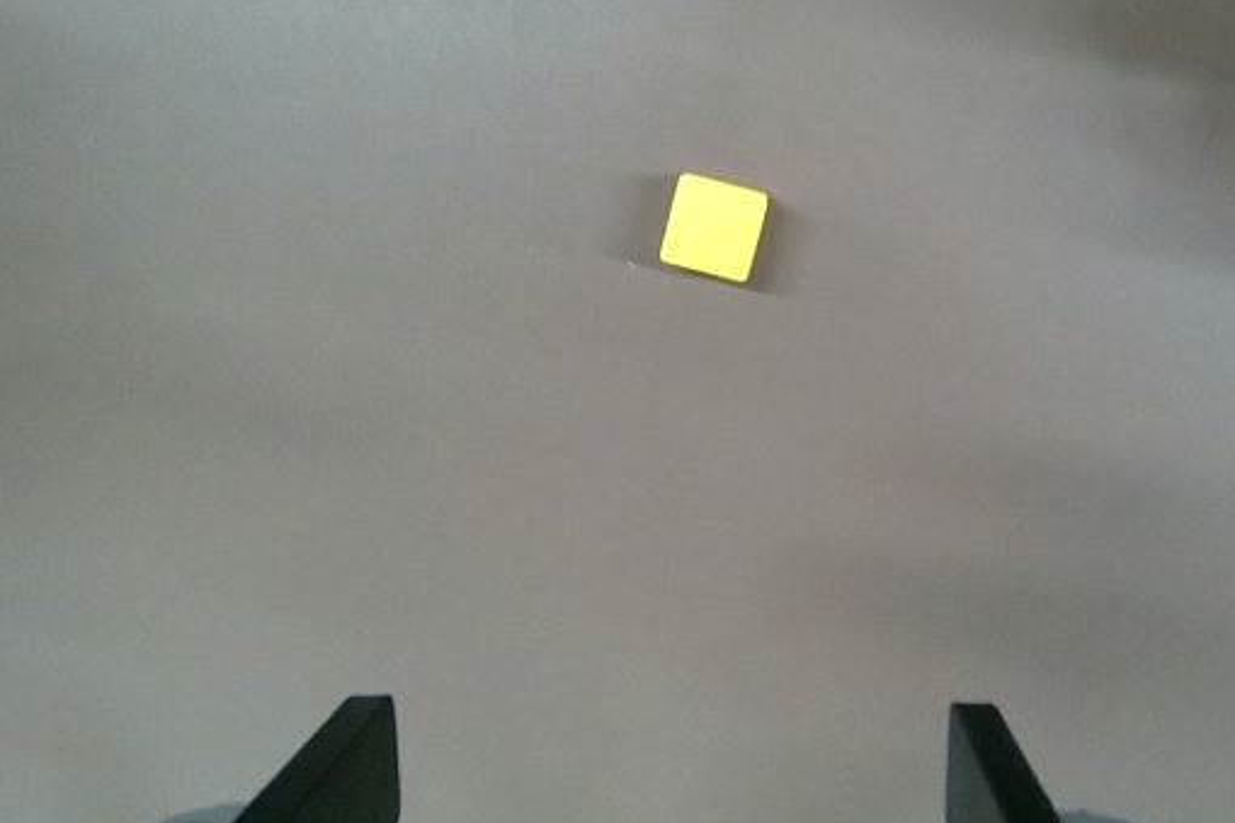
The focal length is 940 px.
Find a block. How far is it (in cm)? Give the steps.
Pixel: (719, 217)
Opposite edges: (703, 273), (725, 184)
Span in the image = sqrt((725 - 703)^2 + (273 - 184)^2) = 92 px
Physical span ≈ 5.0 cm
Depth = focal length * physical span / span in the image = 940 * 5.0 / 92 = 51.1 cm
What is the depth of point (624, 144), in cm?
54.9
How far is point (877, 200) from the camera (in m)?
0.553
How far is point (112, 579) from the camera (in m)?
0.613
